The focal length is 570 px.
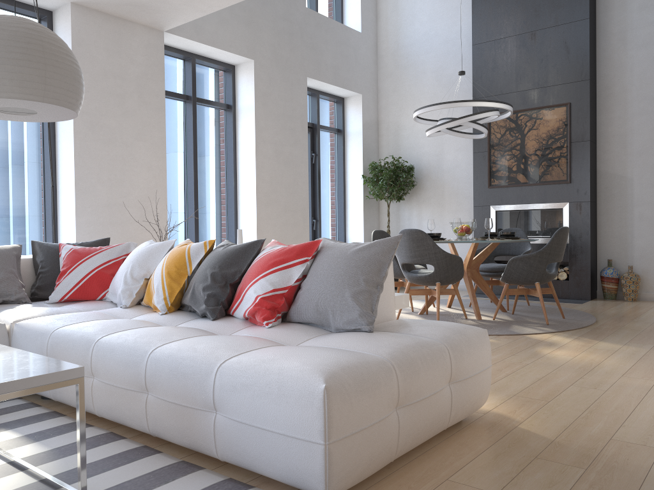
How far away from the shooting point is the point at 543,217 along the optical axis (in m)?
7.21

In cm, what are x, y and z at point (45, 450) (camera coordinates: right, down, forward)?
(-112, 82, 225)

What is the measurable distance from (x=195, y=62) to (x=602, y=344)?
523 cm

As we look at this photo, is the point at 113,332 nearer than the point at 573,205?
Yes

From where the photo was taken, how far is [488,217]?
766 cm

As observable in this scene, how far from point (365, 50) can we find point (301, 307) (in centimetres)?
707

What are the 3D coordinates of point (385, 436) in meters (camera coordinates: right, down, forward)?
(0.20, 0.65, 1.92)

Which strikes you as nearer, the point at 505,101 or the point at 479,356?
the point at 479,356

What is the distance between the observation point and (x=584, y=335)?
460 cm

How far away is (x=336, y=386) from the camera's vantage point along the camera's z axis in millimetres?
1739

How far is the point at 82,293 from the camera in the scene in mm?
3704

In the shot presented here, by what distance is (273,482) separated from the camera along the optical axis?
197 cm

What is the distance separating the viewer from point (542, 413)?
2.66 metres

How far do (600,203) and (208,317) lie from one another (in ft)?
19.3

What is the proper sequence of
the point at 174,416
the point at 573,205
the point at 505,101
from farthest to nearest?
1. the point at 505,101
2. the point at 573,205
3. the point at 174,416

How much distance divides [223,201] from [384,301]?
4.68 metres

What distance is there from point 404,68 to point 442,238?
14.2ft

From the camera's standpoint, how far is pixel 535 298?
23.4ft

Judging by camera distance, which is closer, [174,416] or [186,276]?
[174,416]

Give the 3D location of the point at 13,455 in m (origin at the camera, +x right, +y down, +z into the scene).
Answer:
(-1.19, 0.80, 2.16)

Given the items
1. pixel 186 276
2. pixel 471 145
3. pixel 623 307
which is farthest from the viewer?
pixel 471 145

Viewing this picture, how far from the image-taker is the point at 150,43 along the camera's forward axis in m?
5.80

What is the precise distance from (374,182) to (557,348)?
4675 mm
